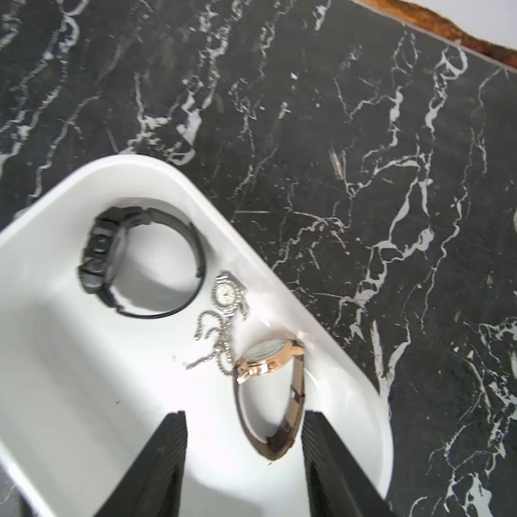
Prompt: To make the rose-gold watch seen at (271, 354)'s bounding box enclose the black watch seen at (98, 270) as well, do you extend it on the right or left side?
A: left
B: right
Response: A

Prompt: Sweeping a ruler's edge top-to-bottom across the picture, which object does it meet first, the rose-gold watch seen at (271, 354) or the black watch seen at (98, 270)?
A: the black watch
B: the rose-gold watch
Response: A

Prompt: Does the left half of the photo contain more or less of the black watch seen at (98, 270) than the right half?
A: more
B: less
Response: A

